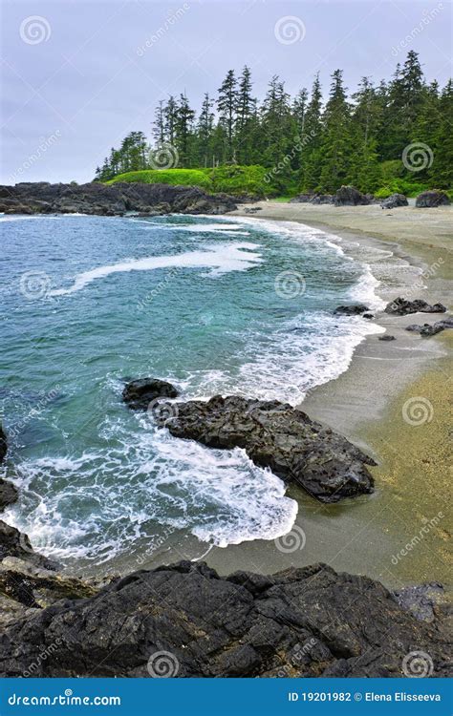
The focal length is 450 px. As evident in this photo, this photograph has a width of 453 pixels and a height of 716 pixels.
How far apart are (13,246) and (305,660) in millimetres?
46371

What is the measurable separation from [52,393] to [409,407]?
9933 mm

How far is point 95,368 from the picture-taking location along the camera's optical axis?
49.1 ft

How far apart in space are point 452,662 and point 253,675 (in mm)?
1931

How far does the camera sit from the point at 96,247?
42875 millimetres

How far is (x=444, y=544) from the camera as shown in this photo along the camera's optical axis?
7262 mm

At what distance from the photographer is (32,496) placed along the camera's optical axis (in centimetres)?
894

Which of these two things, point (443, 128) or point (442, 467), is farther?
point (443, 128)

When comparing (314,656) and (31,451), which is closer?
(314,656)

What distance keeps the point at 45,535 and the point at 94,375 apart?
23.3 feet

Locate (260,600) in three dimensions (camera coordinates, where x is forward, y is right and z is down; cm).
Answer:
(492, 37, 264)

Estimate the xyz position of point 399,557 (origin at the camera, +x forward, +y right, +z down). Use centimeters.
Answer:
(711, 271, 313)

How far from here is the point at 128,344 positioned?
17219mm

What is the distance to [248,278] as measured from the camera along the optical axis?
92.5 ft

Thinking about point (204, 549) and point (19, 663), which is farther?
point (204, 549)

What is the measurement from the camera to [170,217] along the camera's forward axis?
76.8m

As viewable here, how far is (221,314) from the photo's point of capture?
20.8 metres

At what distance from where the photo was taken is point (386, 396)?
39.7ft

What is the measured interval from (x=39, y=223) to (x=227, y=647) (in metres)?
71.4

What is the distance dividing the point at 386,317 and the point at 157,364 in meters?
10.0

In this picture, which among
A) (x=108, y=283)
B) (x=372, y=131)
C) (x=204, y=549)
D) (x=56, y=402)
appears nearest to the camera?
(x=204, y=549)

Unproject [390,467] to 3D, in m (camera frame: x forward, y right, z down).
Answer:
(9.22, 3.33, 2.23)

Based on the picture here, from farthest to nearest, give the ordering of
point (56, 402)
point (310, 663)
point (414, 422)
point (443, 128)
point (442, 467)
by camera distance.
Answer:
point (443, 128) → point (56, 402) → point (414, 422) → point (442, 467) → point (310, 663)
